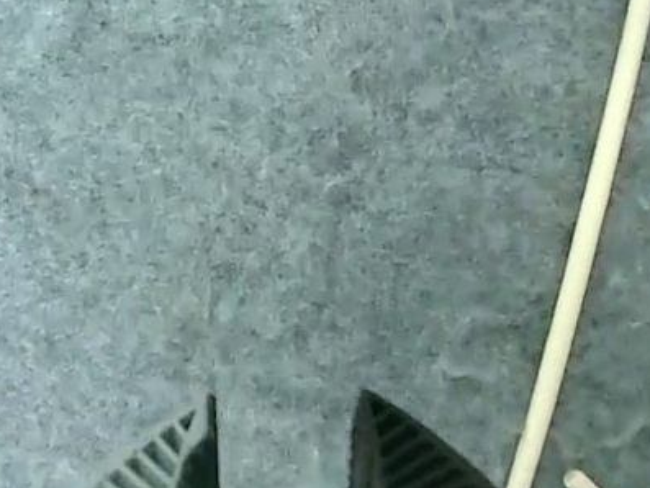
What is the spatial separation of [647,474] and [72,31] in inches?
7.20

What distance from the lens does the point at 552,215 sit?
0.636 feet

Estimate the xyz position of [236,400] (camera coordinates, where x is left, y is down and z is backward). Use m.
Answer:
(0.022, 0.039, -0.183)

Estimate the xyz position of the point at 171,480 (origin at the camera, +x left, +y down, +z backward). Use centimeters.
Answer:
(2.2, 3.4, -10.2)

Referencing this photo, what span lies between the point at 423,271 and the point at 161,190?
0.07 m

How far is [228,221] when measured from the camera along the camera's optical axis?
185 mm

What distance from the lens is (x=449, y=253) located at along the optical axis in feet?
0.62

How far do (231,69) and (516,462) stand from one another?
122 millimetres

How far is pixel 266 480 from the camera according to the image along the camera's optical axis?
182 millimetres

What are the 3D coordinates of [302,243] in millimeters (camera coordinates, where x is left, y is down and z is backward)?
(6, 0, -186)

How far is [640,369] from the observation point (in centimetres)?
19.4

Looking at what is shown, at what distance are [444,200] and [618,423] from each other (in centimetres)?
7.2

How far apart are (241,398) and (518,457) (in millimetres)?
72

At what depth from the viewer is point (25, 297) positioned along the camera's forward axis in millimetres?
179

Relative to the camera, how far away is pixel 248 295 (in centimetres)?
18.4

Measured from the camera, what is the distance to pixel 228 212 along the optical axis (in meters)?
0.18

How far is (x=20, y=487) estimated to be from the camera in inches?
6.95

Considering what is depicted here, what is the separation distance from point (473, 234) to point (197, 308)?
72 millimetres
